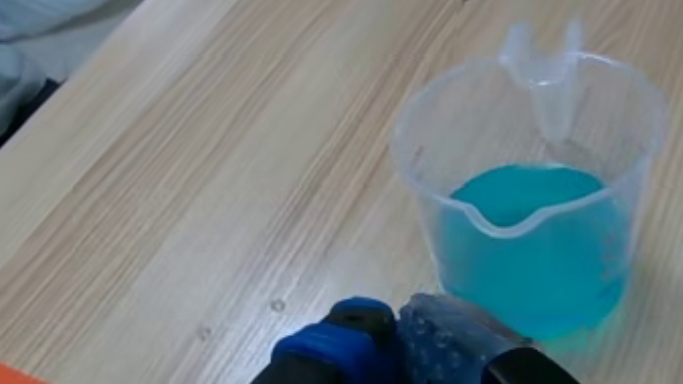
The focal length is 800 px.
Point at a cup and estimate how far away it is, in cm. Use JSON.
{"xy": [522, 152], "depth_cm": 33.9}
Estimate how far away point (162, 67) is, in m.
0.501
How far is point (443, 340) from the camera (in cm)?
10.3
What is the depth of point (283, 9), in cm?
51.2
